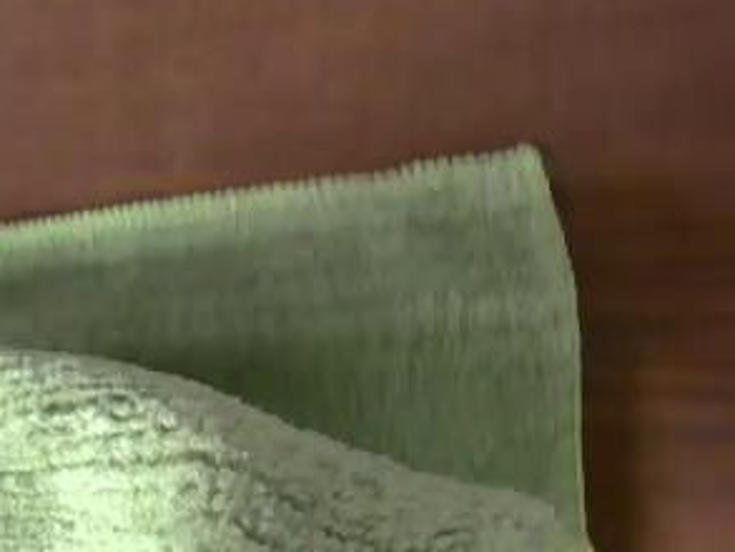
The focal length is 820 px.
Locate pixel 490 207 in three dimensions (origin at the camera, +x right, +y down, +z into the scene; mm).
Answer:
(24, -14, 174)

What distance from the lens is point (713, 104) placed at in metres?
0.171

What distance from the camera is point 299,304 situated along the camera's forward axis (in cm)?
17.9

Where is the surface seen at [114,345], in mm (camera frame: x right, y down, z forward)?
(-60, 16, 187)

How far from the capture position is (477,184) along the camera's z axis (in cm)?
17.5

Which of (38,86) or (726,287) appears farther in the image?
(38,86)

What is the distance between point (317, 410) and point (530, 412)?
43mm

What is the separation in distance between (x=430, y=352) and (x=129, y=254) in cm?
7.5

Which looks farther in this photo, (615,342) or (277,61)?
(277,61)

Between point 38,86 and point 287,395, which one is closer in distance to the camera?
point 287,395

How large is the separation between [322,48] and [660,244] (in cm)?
8.3

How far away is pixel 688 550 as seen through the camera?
15.7 centimetres

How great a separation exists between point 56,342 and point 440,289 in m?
0.092

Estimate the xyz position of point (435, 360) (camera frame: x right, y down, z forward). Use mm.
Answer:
(13, 17, 171)

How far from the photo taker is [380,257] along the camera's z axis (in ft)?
0.579

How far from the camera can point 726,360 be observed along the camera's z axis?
162 millimetres

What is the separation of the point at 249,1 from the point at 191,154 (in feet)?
0.126

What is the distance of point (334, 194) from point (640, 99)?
63 millimetres

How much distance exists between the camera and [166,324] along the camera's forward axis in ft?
0.606

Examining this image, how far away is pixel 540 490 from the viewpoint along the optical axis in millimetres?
163

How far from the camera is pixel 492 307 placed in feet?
0.559
